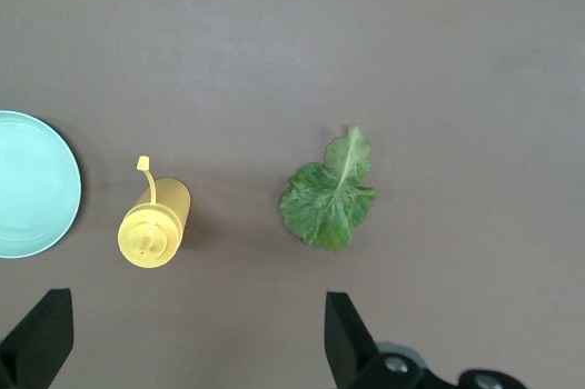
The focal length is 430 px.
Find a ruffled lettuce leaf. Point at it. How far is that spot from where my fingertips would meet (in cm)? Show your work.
Where the fingertips would meet: at (203, 303), depth ≈ 16.4 cm
Ruffled lettuce leaf: at (328, 195), depth ≈ 57.2 cm
Ahead = object depth − fingertip depth = 57.2 − 16.4 = 40.8 cm
Right of the fingertips ≈ 13.9 cm
Down from the fingertips ≈ 0.5 cm
Distance = √(ahead² + right² + down²) = √(40.8² + 13.9² + 0.5²) = 43.1 cm
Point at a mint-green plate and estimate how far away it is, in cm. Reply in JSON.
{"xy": [7, 183], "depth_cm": 58.1}
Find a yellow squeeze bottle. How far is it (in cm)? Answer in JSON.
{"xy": [154, 225], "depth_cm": 41.7}
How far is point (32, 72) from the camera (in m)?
0.573
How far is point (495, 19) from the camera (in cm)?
56.2
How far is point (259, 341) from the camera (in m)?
0.611
